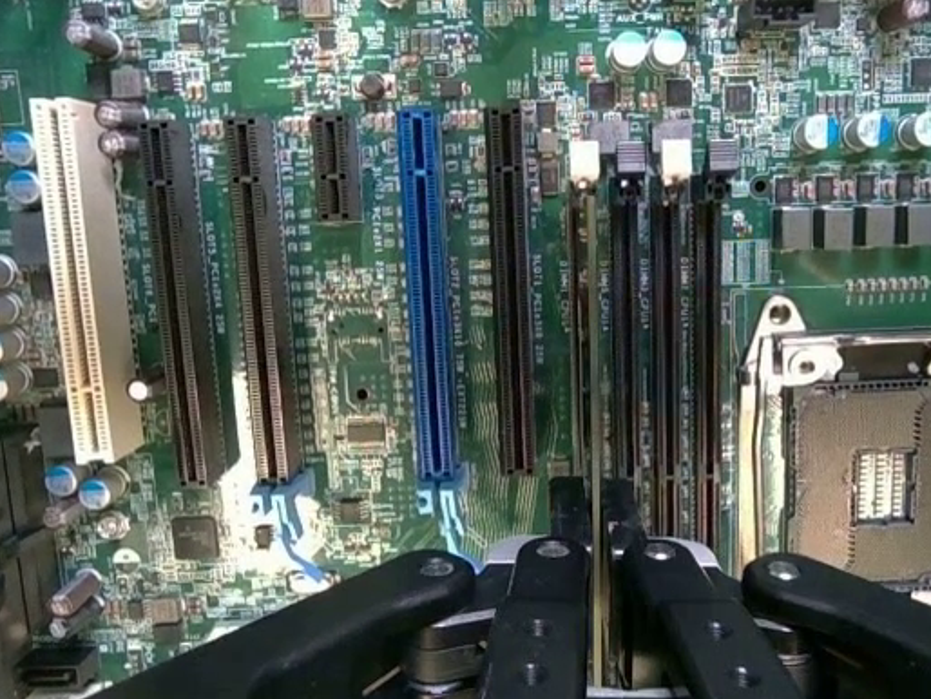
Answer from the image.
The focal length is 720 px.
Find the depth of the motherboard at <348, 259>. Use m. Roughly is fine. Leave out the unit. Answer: 0.18
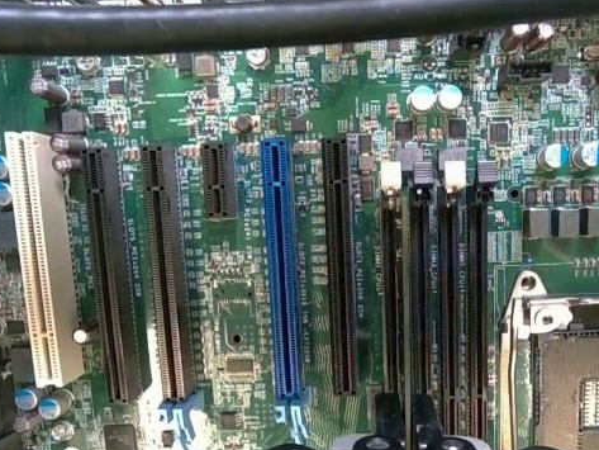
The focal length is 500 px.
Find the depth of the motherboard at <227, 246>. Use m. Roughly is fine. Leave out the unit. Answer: 0.18
